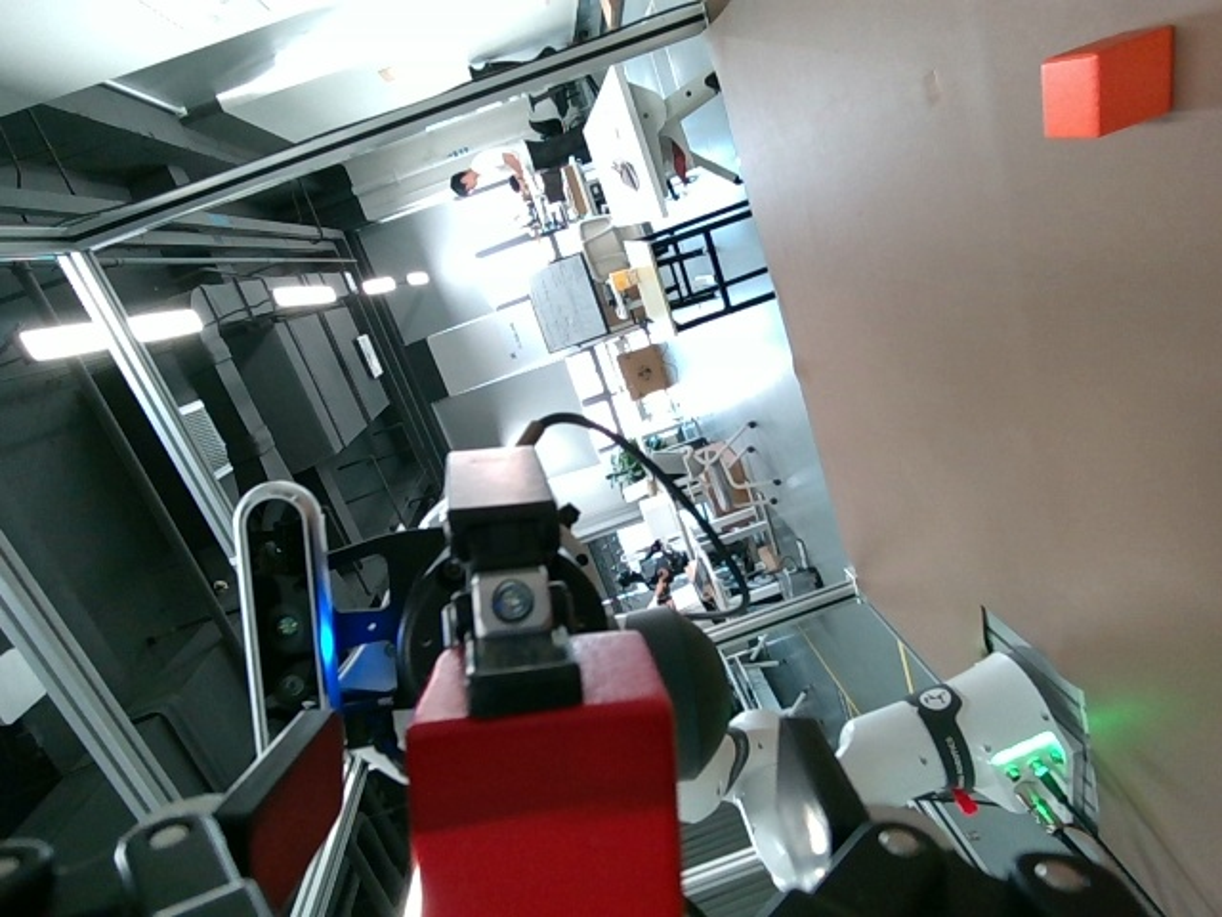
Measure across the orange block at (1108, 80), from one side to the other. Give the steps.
Real size ≈ 5.3 cm
Edge pixels: (1096, 43), (1124, 127)
Apparent size = √((1124 - 1096)² + (127 - 43)²) = 89 px
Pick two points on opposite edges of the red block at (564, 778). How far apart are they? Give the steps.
Real size ≈ 4.8 cm
Edge pixels: (411, 786), (674, 773)
Apparent size = √((674 - 411)² + (786 - 773)²) = 263 px
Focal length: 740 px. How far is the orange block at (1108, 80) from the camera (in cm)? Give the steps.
Distance = focal length × real size / apparent size = 740 × 5.3 / 89 = 44.1 cm
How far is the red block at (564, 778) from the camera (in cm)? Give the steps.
Distance = focal length × real size / apparent size = 740 × 4.8 / 263 = 13.5 cm
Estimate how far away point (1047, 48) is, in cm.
54.1
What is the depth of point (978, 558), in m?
0.956
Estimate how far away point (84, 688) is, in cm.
99.8
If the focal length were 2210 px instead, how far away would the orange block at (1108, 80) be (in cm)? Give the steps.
Distance = focal length × real size / apparent size = 2210 × 5.3 / 89 = 131.6 cm
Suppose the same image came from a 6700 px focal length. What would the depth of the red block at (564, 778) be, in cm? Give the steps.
Distance = focal length × real size / apparent size = 6700 × 4.8 / 263 = 122.3 cm
